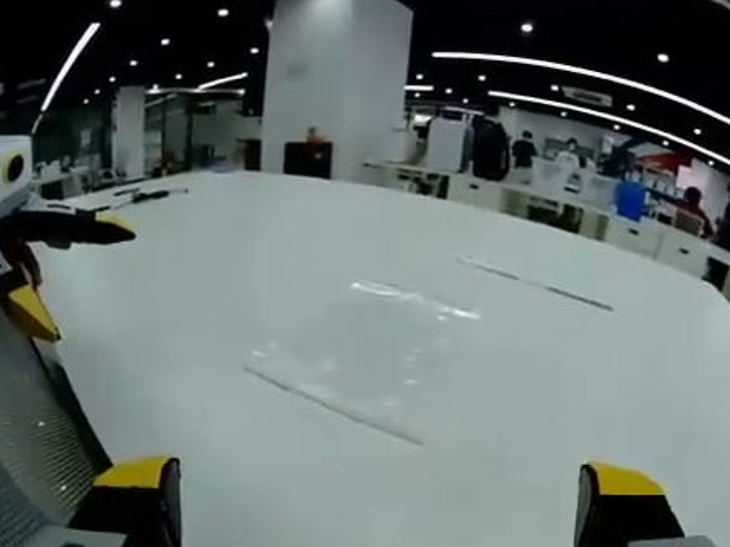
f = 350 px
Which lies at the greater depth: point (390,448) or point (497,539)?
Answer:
Point (390,448) is farther.
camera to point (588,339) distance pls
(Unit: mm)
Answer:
About 380 millimetres from the camera.
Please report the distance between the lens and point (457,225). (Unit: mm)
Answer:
Roughly 885 millimetres from the viewpoint.
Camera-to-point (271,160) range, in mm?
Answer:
I'd estimate 2977 millimetres.
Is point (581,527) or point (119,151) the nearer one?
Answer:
Point (581,527), it seems.
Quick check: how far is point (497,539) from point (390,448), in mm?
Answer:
97 millimetres or so.
